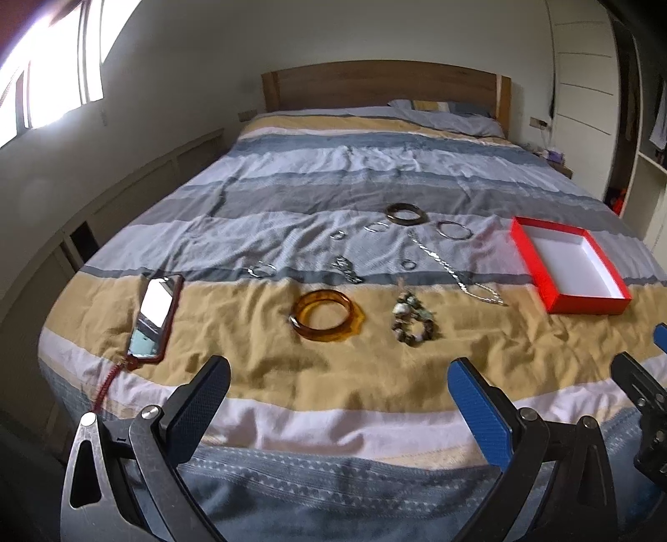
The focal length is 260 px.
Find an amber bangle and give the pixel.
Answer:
[326,315]

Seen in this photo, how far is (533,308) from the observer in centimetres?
27.4

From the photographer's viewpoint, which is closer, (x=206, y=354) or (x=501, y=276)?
(x=206, y=354)

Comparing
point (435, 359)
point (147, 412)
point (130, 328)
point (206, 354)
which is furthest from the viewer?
point (130, 328)

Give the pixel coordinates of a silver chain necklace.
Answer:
(455, 275)

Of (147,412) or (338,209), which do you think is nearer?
(147,412)

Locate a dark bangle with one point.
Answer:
[407, 213]

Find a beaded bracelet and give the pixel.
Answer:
(413,319)

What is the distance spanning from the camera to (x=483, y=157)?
826 mm

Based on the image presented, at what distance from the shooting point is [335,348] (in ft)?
0.854

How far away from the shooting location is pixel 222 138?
1.789 m

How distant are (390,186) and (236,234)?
1.199ft

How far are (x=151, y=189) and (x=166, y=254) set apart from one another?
1.191m

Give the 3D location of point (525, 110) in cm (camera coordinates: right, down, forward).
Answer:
(148.0, -137.8, 127.8)

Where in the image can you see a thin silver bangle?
[455, 229]

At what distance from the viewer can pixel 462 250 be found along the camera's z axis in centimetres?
37.4

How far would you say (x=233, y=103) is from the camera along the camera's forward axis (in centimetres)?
158.3

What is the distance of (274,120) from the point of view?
1285 millimetres

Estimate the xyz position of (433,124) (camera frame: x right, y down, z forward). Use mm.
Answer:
(576, -972, 1278)

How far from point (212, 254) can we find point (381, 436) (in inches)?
15.00

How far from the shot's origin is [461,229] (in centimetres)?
42.4

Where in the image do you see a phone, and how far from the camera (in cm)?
(153, 317), 31.9 cm

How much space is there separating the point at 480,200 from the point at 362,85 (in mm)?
1503
